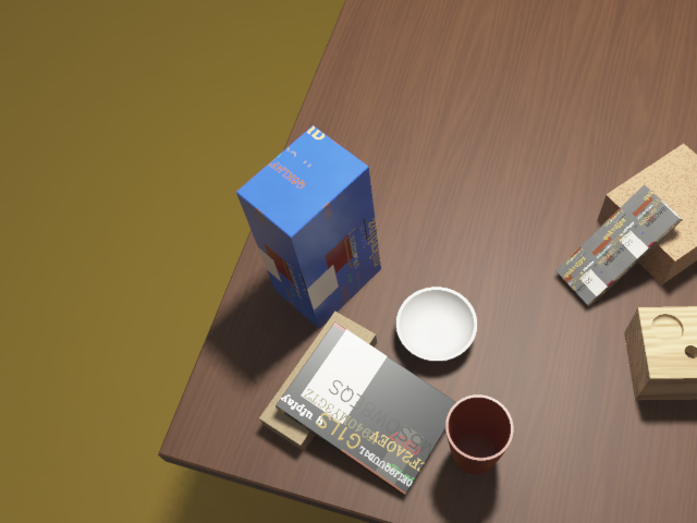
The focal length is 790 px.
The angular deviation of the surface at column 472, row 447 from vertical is 90°.
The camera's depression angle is 61°.
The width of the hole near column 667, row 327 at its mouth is 1 in.
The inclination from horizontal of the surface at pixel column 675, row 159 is 0°.
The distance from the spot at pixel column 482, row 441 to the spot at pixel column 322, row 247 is 9 in.
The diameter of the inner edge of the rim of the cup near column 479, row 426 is 2 in.
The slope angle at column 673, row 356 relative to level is 0°.
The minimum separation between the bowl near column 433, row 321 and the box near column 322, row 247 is 2 in.
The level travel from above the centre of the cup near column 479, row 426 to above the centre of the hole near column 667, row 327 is 8 in.
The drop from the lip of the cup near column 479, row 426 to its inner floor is 3 in.
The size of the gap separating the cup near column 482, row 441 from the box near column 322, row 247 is 7 in.
